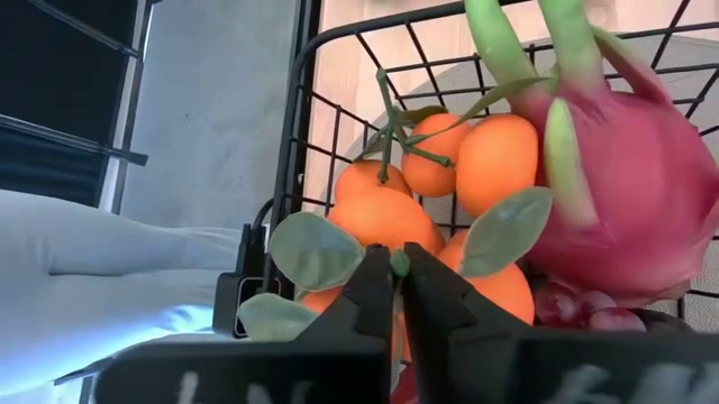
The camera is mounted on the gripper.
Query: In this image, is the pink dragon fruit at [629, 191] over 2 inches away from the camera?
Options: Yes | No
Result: Yes
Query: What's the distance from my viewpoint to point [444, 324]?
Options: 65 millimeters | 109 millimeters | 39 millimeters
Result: 65 millimeters
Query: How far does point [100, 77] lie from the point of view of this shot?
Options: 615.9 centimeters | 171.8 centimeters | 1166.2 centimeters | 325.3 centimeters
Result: 171.8 centimeters
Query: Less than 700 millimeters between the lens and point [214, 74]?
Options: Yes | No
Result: No
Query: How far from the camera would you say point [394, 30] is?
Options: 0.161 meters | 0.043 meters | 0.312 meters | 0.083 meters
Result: 0.312 meters
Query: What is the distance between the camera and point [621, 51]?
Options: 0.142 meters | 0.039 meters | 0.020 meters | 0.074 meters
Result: 0.142 meters
